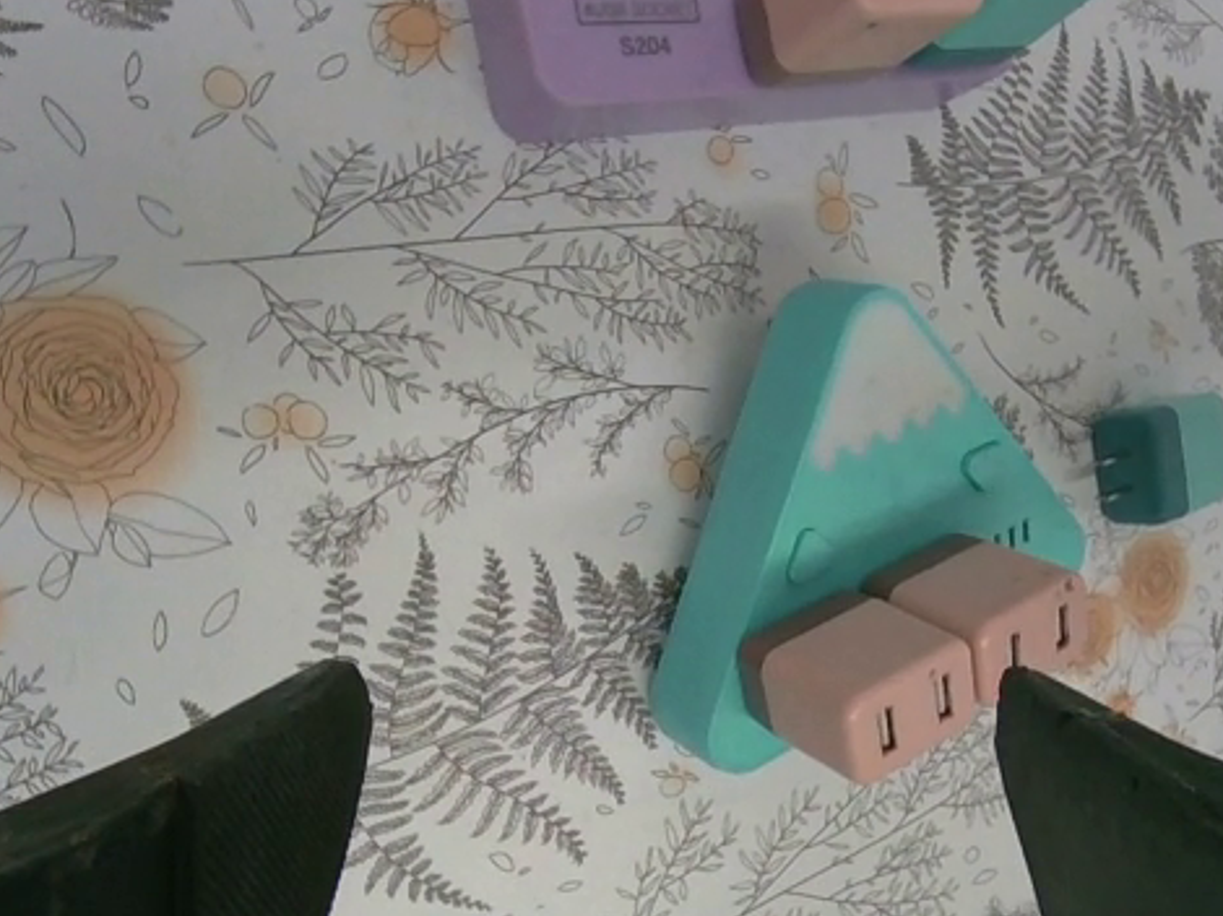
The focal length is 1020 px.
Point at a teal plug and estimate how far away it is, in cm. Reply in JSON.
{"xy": [1167, 451], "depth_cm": 35.6}
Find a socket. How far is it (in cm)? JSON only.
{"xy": [623, 48], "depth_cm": 24.5}
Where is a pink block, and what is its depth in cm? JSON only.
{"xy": [839, 9], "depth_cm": 22.7}
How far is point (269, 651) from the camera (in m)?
0.246
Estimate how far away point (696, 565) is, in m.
0.277
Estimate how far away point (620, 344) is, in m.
0.284
